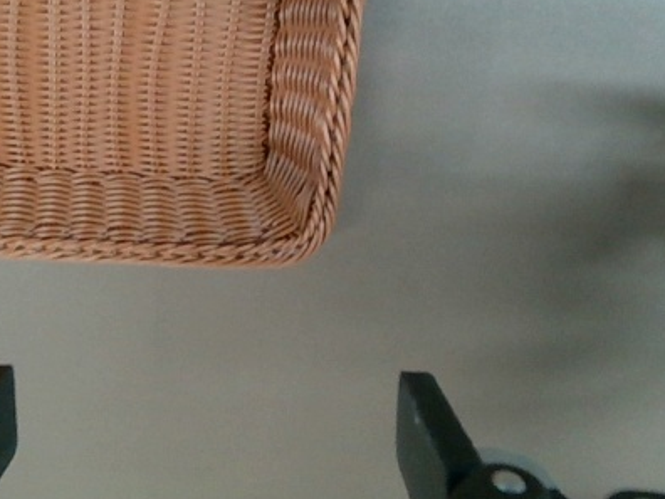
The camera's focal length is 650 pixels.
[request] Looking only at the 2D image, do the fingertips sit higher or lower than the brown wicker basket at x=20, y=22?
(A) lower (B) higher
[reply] (A)
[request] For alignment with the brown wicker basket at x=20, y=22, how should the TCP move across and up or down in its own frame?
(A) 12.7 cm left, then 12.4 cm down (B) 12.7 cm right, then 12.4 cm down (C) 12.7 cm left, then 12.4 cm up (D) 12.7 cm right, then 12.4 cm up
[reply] (C)
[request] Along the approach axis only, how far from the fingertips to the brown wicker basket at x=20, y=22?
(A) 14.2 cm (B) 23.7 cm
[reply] (B)
